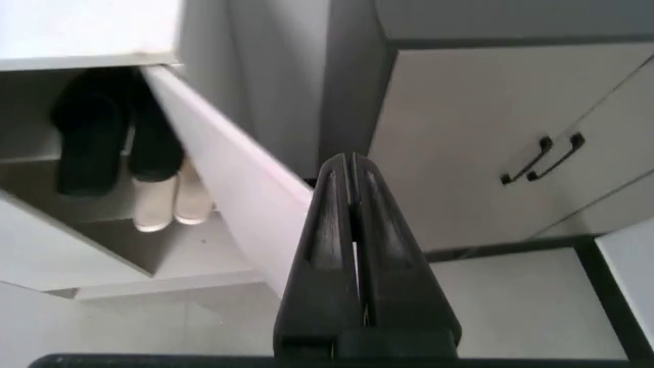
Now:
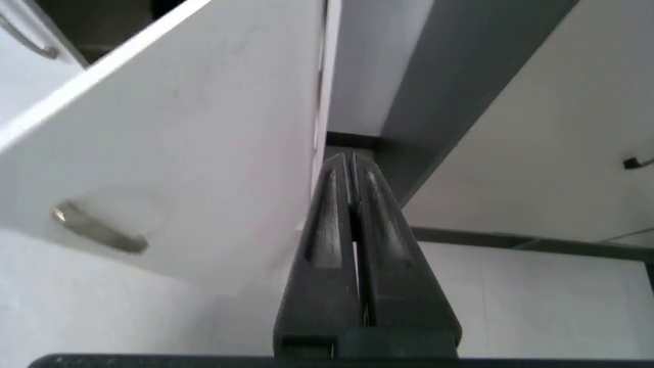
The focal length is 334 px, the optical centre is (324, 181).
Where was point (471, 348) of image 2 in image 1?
hidden
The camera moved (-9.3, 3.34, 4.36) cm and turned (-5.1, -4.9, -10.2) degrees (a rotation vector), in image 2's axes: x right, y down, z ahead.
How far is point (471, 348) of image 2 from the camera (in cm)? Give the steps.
Same point in image 1: hidden, so can't triangulate
Depth ≈ 93.7 cm
